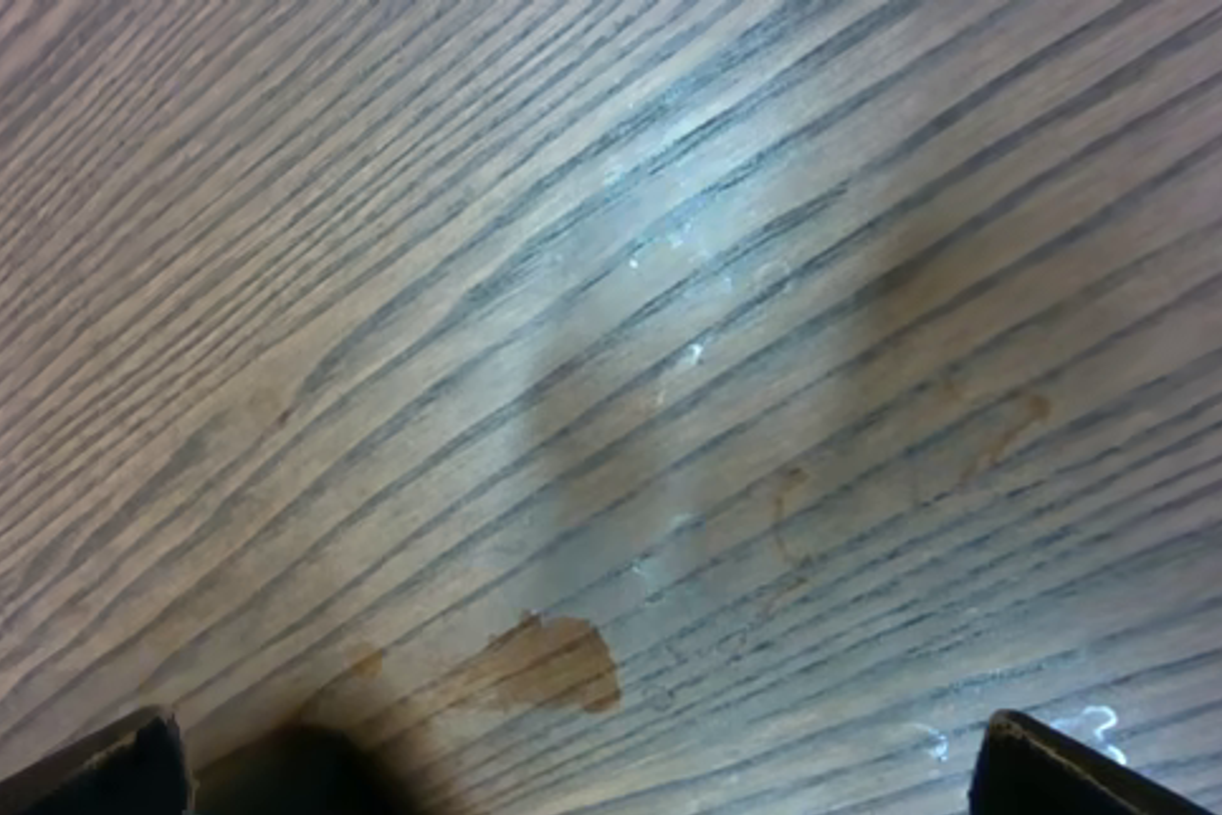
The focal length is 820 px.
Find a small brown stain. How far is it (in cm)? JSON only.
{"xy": [542, 669], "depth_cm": 18.8}
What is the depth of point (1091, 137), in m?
0.137
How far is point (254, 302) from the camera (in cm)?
18.4
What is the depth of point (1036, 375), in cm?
14.8
